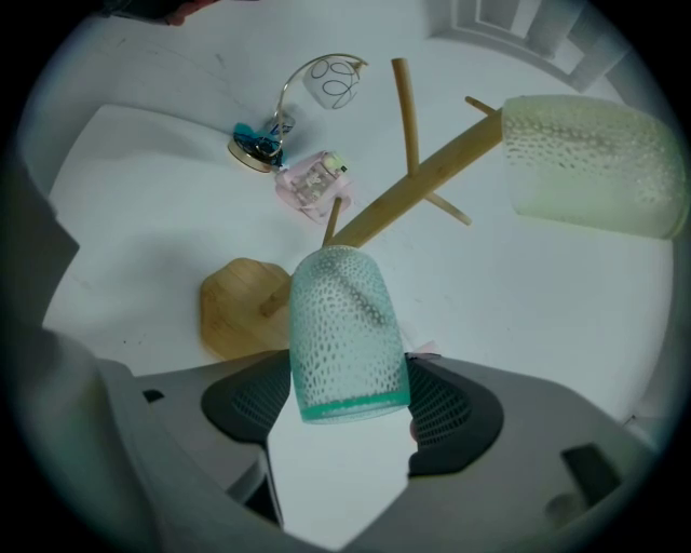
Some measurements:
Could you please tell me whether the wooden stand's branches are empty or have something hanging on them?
The wooden stand has a cup on at least one of its branches.
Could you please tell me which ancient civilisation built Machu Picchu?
Machu Picchu was built by the Inca civilisation in the fifteenth century.
Give an estimate of the distance between the teal dotted cup at (346, 324) and the point at (204, 234).
0.229 m
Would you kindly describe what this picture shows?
A wrist or gripper camera looks down on a white table where a gripper is by a teal patterned cup, next to a branching wooden stand, a pale green cup and a few small items.
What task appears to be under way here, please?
Placing cups on a wooden rack
